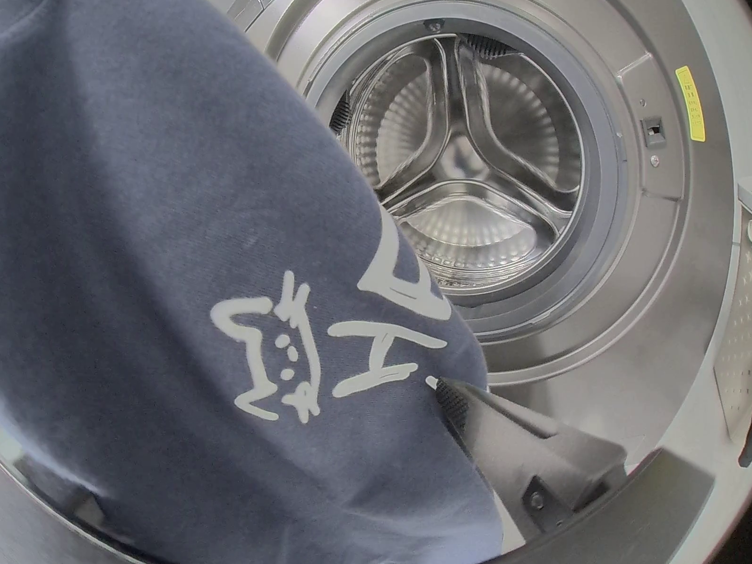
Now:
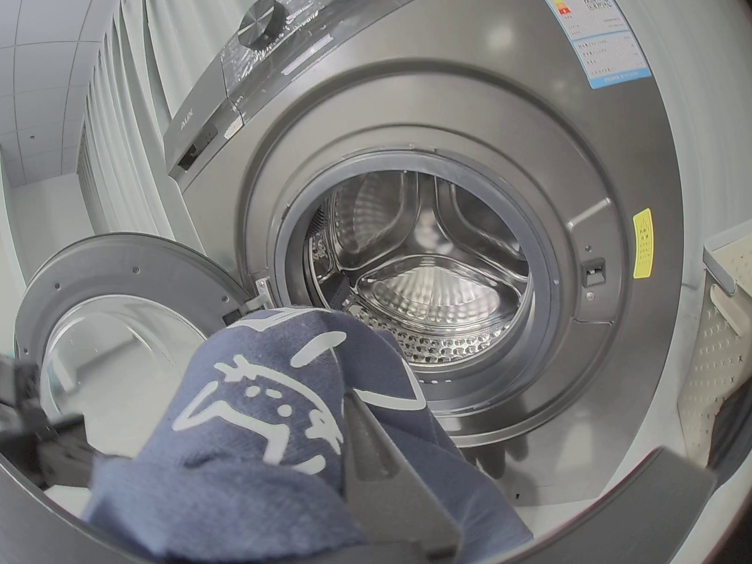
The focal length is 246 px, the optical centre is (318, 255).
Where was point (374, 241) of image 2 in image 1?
[400, 171]
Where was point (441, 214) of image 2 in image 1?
[472, 134]
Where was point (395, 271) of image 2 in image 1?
[424, 205]
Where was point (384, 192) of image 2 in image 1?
[411, 115]
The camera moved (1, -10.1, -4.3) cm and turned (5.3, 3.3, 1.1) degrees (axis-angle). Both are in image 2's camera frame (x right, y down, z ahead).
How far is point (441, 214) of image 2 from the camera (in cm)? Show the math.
Match in image 1: (472, 134)
Lens distortion: too large to triangulate
Depth by eye: about 44.3 cm
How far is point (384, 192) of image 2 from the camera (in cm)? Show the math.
Match in image 1: (411, 115)
Lens distortion: too large to triangulate
Depth by eye: about 49.8 cm
